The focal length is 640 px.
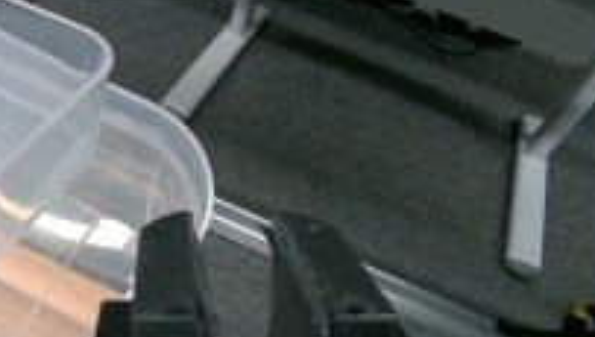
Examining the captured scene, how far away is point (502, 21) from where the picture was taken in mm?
1453

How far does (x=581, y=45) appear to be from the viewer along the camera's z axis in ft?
4.72

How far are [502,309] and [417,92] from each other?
0.61 meters

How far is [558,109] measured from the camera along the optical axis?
1522mm

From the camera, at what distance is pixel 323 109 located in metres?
1.53

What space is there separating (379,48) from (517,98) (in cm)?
37.2

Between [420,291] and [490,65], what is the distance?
848 mm

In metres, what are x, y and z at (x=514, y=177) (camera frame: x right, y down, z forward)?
(0.467, 0.023, 1.518)

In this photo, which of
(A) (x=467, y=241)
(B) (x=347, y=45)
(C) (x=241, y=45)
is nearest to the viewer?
(A) (x=467, y=241)

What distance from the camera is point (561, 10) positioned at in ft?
4.60

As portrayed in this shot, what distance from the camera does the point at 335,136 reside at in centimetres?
147.5

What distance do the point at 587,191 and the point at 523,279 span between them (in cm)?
37.1

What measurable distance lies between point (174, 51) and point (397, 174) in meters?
0.58

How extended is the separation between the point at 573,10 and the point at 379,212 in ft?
1.78

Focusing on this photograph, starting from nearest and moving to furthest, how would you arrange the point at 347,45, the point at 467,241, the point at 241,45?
1. the point at 467,241
2. the point at 241,45
3. the point at 347,45

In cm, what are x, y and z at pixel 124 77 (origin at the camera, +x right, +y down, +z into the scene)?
(-38.3, -20.2, 138.6)

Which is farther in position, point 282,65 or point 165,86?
point 282,65

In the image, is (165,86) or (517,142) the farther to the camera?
(517,142)

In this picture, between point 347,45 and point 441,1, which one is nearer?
point 441,1

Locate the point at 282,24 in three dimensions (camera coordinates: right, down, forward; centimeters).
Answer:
(-4.6, -37.1, 171.1)

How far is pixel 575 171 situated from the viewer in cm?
164.6

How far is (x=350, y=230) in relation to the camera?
129.7 centimetres

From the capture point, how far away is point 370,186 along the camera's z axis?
4.598 feet
